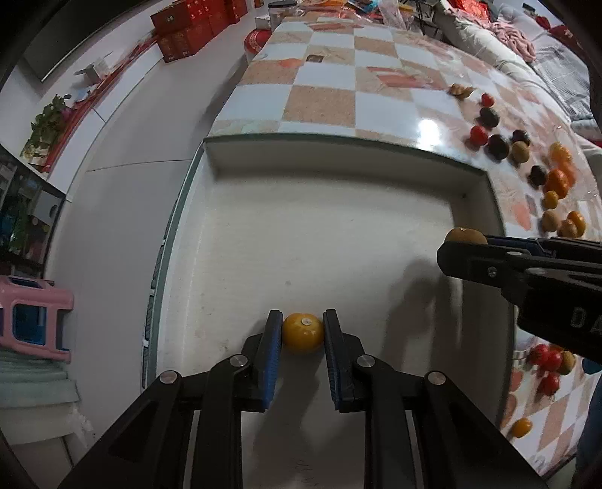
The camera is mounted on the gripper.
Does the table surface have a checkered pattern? Yes, it does.
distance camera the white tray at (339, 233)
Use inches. 5.8 inches
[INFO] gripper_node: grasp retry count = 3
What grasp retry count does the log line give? The log line gives a grasp retry count of 3.
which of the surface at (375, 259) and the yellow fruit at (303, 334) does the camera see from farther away The surface at (375, 259)
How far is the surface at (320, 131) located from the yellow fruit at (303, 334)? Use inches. 6.3 inches
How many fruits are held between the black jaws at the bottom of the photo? One fruit is held between the jaws.
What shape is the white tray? The white tray is roughly rectangular.
